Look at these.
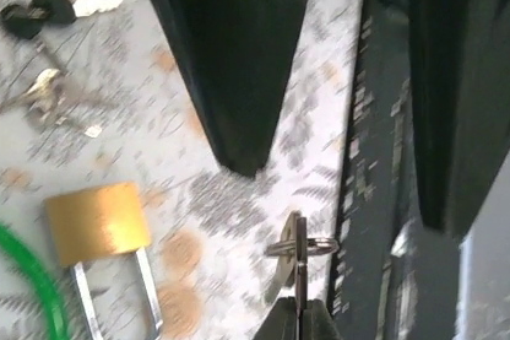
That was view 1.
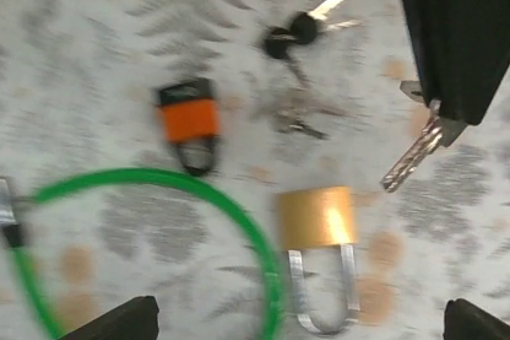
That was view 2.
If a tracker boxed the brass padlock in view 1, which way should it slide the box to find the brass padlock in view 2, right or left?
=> Right
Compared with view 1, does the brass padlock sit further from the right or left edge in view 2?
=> Left
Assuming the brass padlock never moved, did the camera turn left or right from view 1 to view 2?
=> Left
